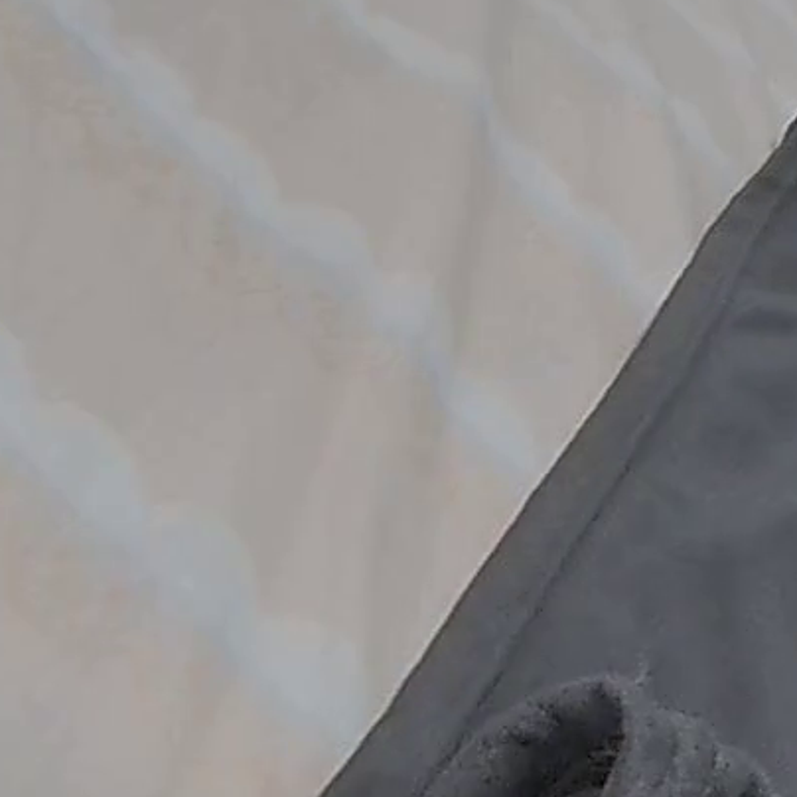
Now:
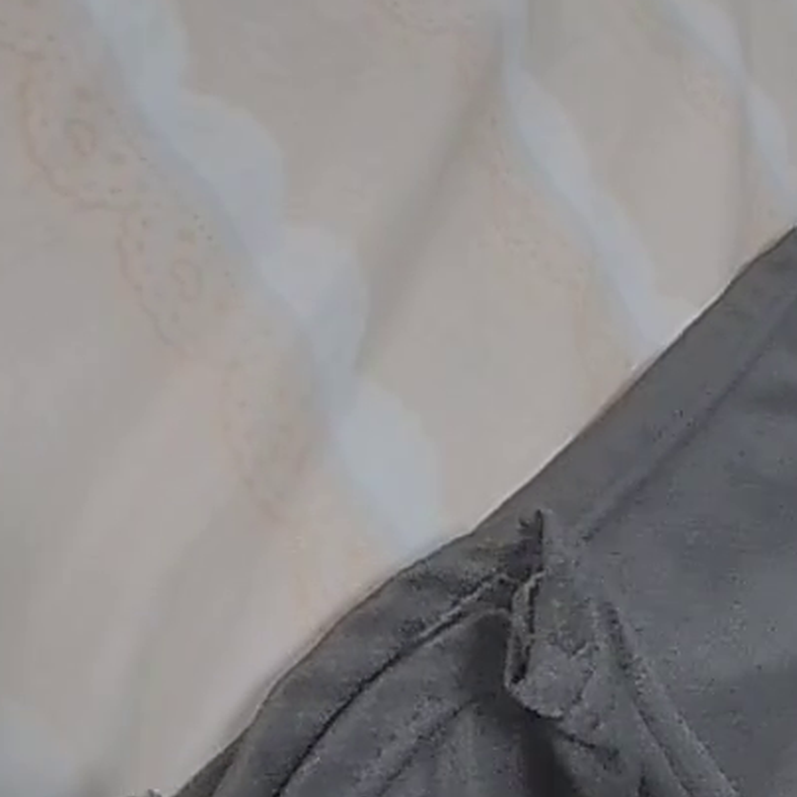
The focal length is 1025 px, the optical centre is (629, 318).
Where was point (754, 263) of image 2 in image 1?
[712, 229]
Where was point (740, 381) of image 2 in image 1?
[721, 316]
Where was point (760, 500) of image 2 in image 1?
[763, 395]
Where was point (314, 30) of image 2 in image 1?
[353, 142]
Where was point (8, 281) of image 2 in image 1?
[216, 350]
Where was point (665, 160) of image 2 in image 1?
[623, 172]
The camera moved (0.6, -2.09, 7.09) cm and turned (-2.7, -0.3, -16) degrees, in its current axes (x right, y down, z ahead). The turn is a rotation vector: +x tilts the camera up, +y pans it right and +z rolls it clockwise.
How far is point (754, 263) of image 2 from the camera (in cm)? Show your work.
In image 1: (712, 229)
Lens distortion: small
With the camera's turn undone = (712, 229) rotated by (2.7, 0.3, 16) degrees = (746, 208)
Shift in y = 208 - 263 = -55 px
Pixels from centre = 208 - 318 = -110 px
Depth = (focal length * move down - pixels from centre * move ahead) / shift = (1025 * (-2.09) - (-110) * 7.09) / (-55) = (-2142.25 - (-779.9)) / (-55) = -1362.35 / (-55) = 24.8 cm
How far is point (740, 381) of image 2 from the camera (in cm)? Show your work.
In image 1: (721, 316)
Lens distortion: small
With the camera's turn undone = (721, 316) rotated by (2.7, 0.3, 16) degrees = (730, 295)
Shift in y = 295 - 381 = -86 px
Pixels from centre = 295 - 318 = -23 px
Depth = (focal length * move down - pixels from centre * move ahead) / shift = (1025 * (-2.09) - (-23) * 7.09) / (-86) = (-2142.25 - (-163.07)) / (-86) = -1979.18 / (-86) = 23.0 cm
